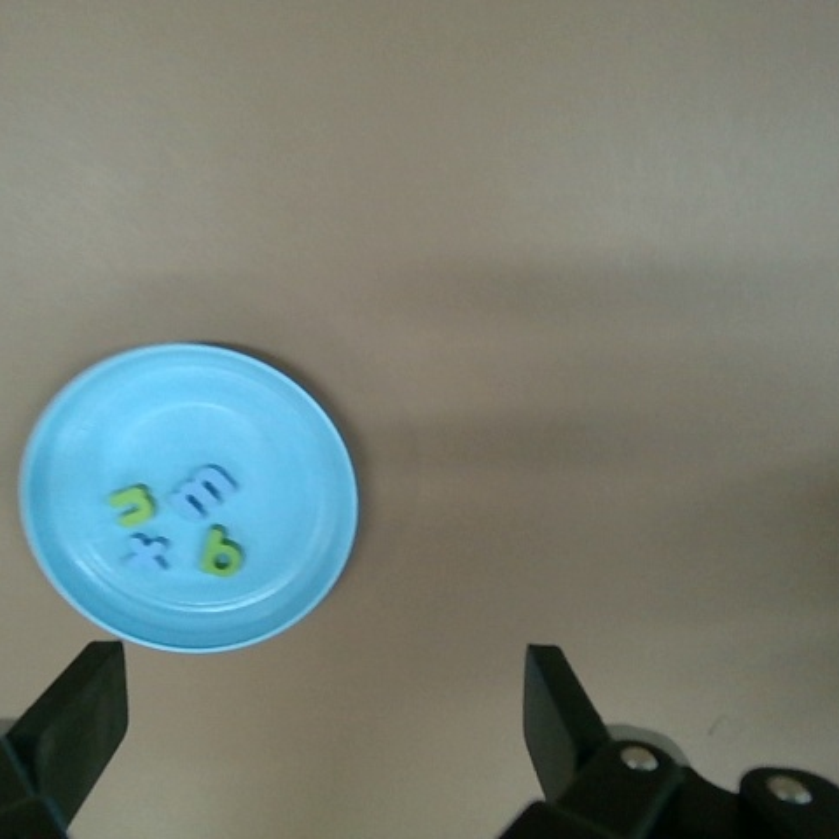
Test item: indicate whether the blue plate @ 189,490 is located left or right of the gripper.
Left

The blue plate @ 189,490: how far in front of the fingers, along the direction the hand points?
25.8 cm

